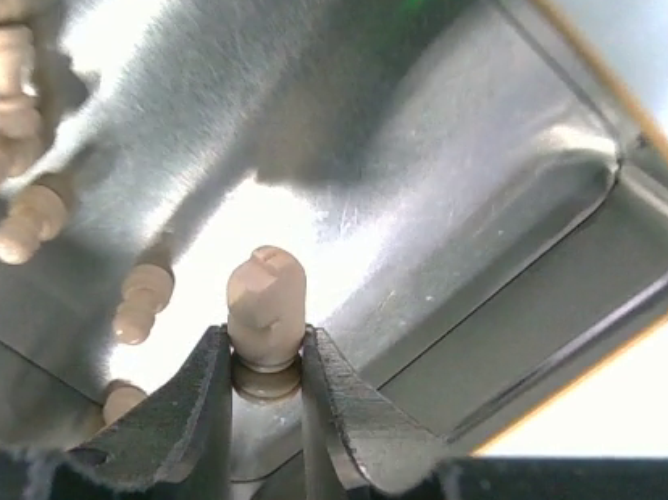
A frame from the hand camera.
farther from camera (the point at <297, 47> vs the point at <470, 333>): The point at <470, 333>.
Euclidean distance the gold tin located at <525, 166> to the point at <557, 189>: 1.2 cm.
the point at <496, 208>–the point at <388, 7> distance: 6.6 cm.
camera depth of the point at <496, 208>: 19.2 cm.
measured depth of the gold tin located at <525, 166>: 18.6 cm.
